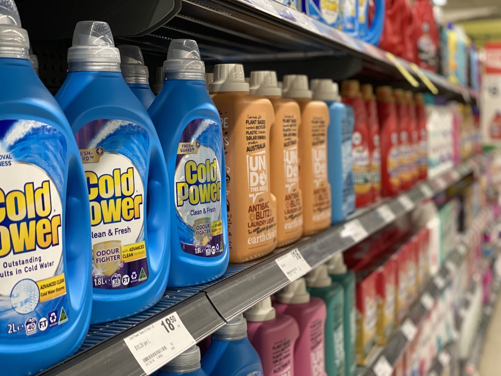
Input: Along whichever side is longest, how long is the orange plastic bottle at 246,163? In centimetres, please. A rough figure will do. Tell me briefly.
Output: Roughly 24 cm.
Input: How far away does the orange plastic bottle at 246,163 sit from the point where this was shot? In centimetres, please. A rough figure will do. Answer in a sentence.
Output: The orange plastic bottle at 246,163 sits about 111 cm away.
